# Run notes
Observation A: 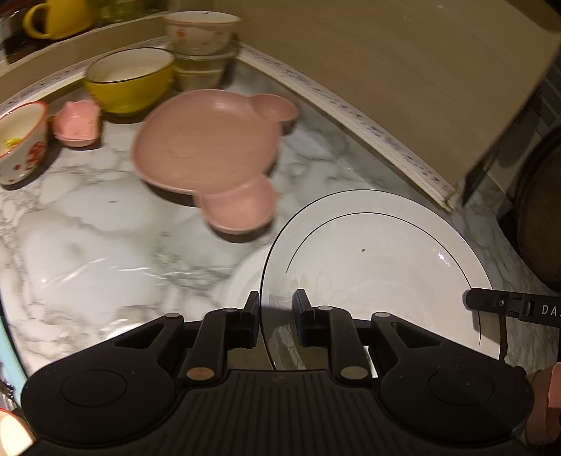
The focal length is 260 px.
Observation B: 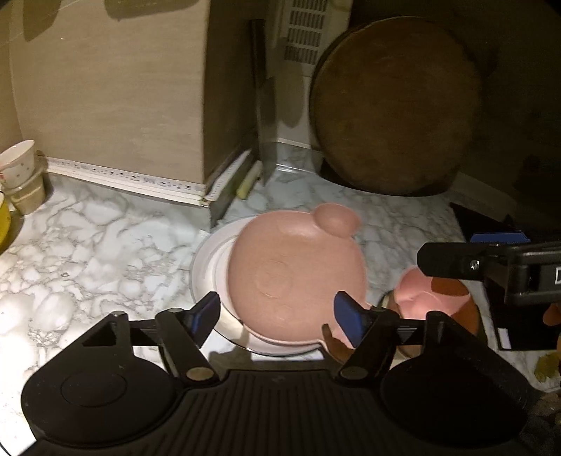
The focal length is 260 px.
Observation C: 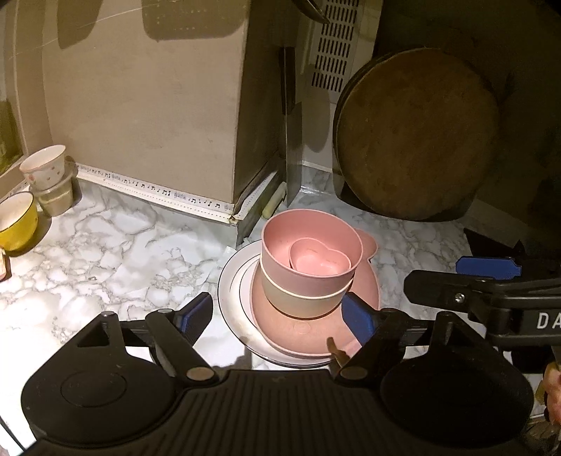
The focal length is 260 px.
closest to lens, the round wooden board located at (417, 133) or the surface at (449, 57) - the surface at (449, 57)
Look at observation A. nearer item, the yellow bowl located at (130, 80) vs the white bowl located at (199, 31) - the yellow bowl
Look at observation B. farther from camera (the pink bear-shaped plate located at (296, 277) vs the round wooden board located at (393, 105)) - the round wooden board
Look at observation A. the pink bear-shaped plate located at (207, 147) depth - 30.2 cm
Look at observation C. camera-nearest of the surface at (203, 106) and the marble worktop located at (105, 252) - the surface at (203, 106)
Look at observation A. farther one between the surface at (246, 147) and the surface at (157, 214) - the surface at (246, 147)
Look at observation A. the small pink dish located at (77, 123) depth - 26.1 cm
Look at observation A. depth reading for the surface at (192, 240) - 23.5 cm
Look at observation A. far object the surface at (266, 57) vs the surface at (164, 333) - the surface at (266, 57)
